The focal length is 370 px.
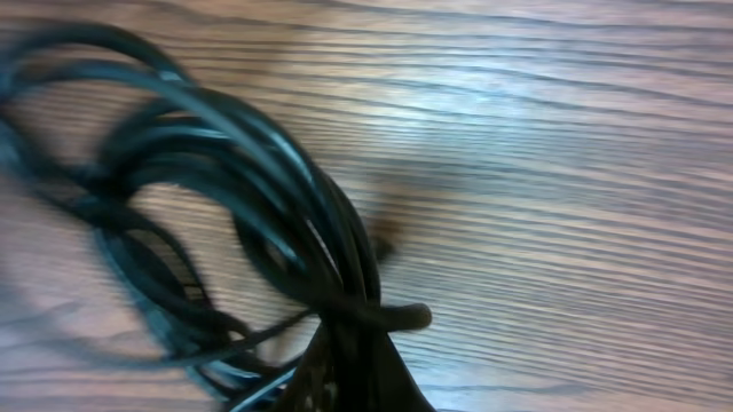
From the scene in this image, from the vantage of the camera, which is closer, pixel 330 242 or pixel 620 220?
pixel 330 242

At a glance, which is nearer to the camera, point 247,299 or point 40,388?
point 247,299

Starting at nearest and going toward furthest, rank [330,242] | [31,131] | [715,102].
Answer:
1. [330,242]
2. [715,102]
3. [31,131]

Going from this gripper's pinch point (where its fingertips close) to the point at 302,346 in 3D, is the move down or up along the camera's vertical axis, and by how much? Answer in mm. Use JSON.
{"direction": "down", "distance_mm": 34}

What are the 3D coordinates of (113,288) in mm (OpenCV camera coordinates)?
(-133, 45, 196)

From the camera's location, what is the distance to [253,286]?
7.19 inches

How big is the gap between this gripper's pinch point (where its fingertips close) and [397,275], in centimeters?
7.6

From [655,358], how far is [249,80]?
21.6cm

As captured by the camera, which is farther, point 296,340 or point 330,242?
point 296,340

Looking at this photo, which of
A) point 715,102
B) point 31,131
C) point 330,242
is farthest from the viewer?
point 31,131

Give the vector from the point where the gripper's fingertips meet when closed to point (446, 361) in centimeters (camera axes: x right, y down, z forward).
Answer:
(3.8, 3.7, 7.4)

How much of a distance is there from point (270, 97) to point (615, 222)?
0.160 meters

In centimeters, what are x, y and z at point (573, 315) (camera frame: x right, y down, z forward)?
(9.0, 4.8, 15.8)

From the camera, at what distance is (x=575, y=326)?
159mm

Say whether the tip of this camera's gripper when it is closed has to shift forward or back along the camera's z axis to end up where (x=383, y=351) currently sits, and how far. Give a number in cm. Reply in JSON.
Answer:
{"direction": "back", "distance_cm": 2.1}

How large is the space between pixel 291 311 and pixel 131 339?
0.093 metres

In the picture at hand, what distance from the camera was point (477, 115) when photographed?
0.522 feet

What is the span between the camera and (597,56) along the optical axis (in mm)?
150

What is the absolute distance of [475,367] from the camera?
167 mm

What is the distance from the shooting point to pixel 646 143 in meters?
0.149

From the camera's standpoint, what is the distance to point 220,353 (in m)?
0.180

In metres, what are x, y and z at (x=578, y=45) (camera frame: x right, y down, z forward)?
(0.088, -0.065, 0.150)

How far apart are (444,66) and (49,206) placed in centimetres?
21.8

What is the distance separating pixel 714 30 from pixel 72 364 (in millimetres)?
340

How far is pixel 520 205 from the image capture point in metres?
0.159

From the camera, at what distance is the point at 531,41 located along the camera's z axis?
153 millimetres

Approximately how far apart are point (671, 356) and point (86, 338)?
0.932 feet
